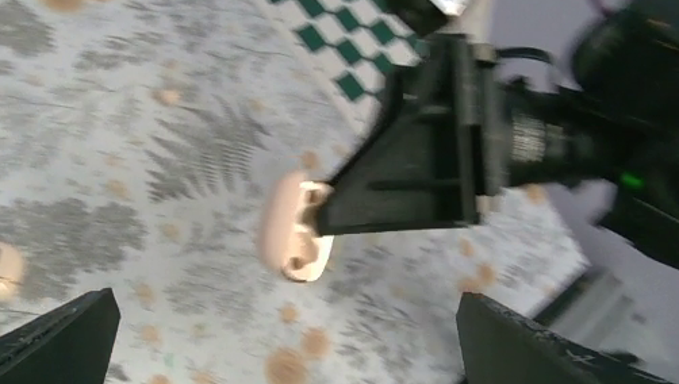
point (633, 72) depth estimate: 31.7 cm
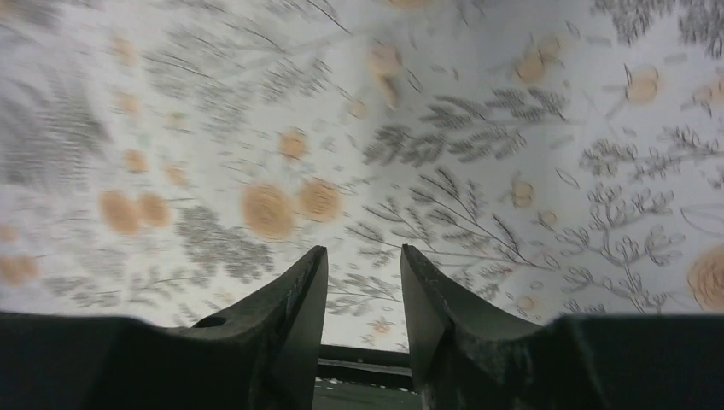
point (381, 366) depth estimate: 27.0 cm
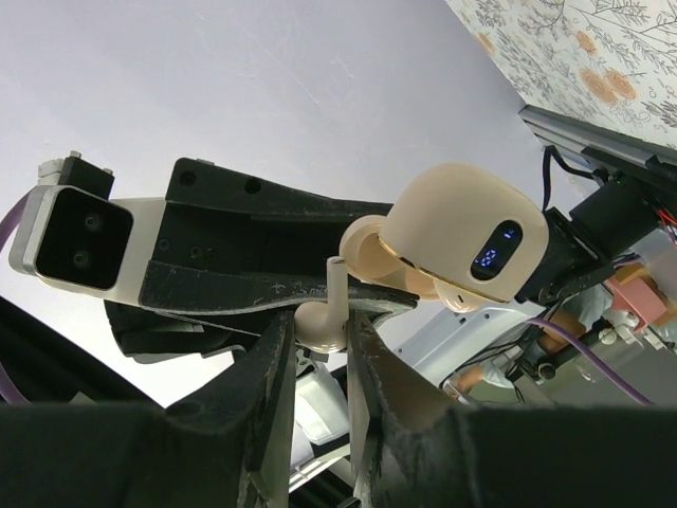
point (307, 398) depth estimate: 44.9 cm
